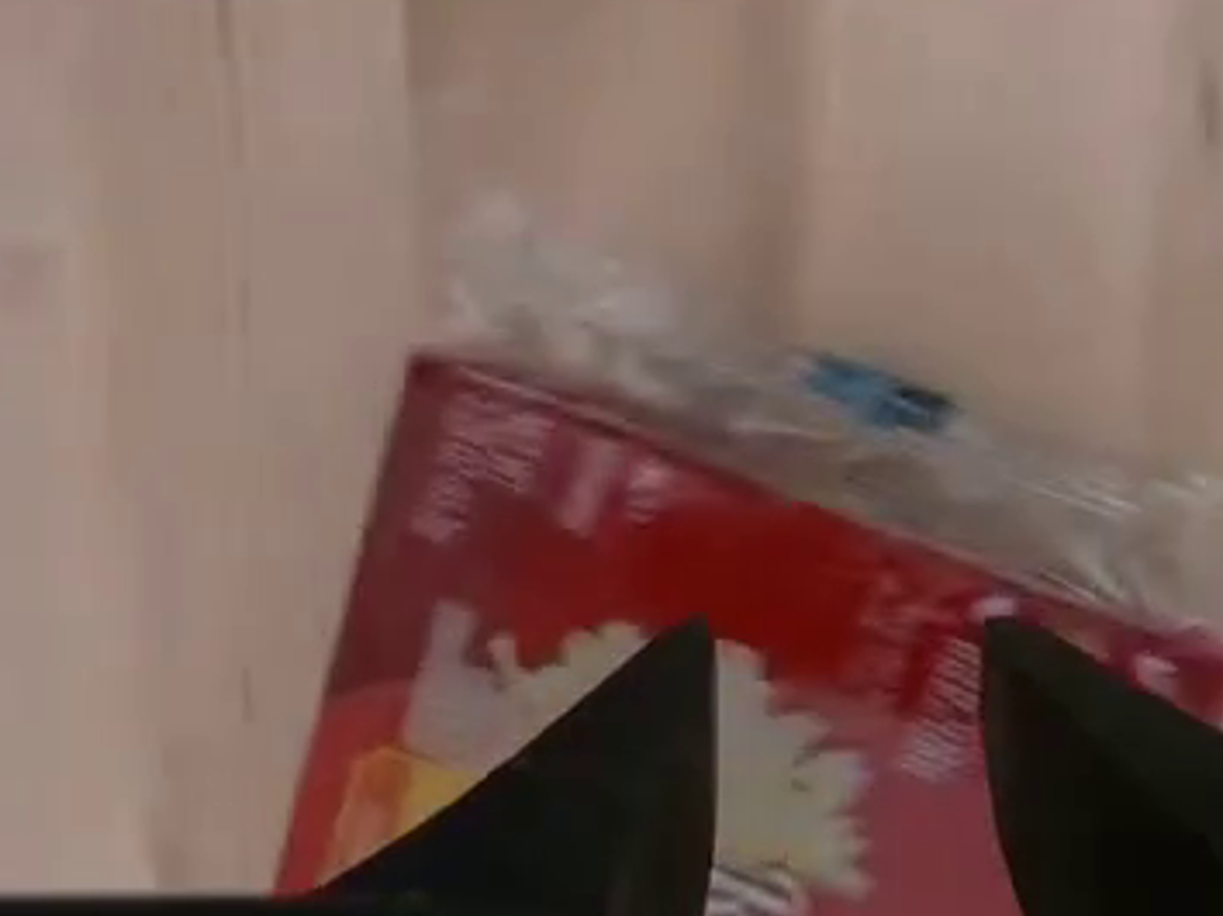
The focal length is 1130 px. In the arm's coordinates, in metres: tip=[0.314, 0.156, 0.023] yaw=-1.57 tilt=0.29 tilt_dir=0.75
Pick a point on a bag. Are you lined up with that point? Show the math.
Bag: at (754, 734)
Where the gripper would land: (879, 610)
Error right in the image ≈ -0.014 m
Error up in the image ≈ -0.016 m
Image right, in the arm's axes = (cos(yaw), sin(yaw)) = (cos(-1.57), sin(-1.57)) = (0.001, -1.000)
Image up, in the arm's axes = (-sin(yaw), cos(yaw)) = (1.000, 0.001)
Move = error right × image right + error up × image up = -0.014 × (0.001, -1.000) + (-0.016) × (1.000, 0.001) = (-0.016, 0.014) m
Target = tip + move = (0.314, 0.156) + (-0.016, 0.014) = (0.298, 0.170) m
Length of the move = √((-0.016)² + 0.014²) = 0.021 m
Lined up (within 0.02 m)? 0.021 ≥ 0.02, so no
